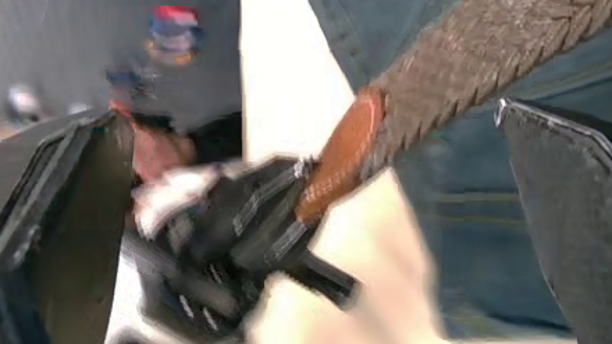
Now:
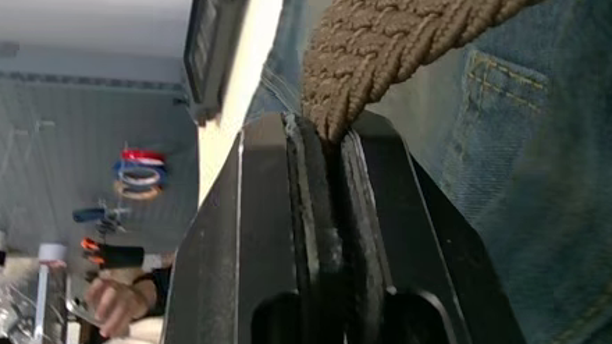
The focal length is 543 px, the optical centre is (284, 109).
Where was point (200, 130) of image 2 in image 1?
out of view
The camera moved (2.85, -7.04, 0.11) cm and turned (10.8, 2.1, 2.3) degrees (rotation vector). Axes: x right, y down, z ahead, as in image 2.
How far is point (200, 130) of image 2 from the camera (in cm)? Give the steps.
Same point in image 1: out of view, so can't triangulate
Depth by eye ≈ 73.3 cm
